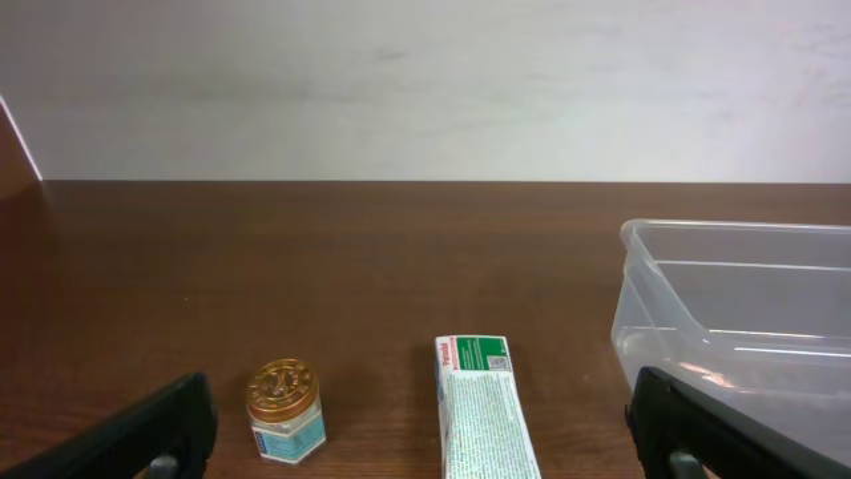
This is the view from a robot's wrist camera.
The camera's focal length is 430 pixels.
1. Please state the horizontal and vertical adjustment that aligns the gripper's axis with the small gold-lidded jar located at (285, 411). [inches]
3.0 left and 4.6 down
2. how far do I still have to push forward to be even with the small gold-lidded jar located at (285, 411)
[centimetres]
10.0
